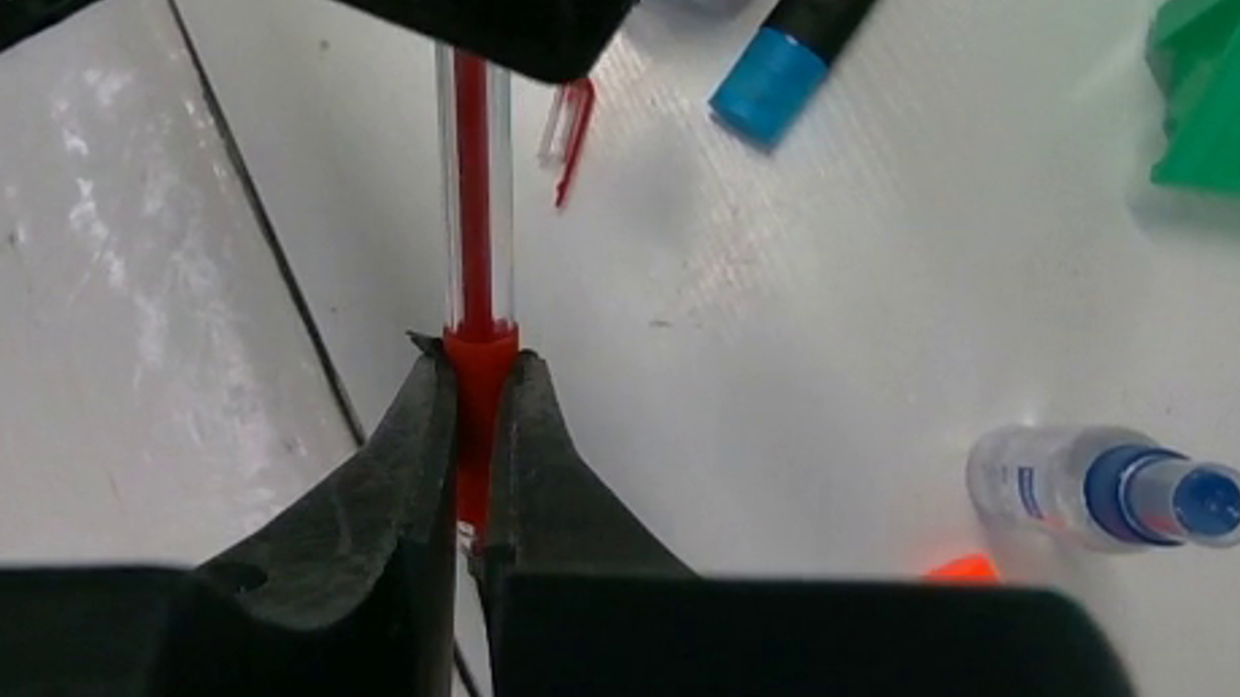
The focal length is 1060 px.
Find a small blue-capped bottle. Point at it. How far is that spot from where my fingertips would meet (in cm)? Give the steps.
Where the fingertips would meet: pixel (484, 380), depth ≈ 14.9 cm
Small blue-capped bottle: pixel (1100, 487), depth ≈ 24.4 cm
Forward = object depth − fingertip depth = 24.4 − 14.9 = 9.5 cm
Right of the fingertips ≈ 13.9 cm
Down from the fingertips ≈ 3.8 cm
Total distance = √(forward² + right² + down²) = √(9.5² + 13.9² + 3.8²) = 17.3 cm
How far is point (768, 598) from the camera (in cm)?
3.3
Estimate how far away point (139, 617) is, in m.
0.03
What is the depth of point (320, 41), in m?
0.40
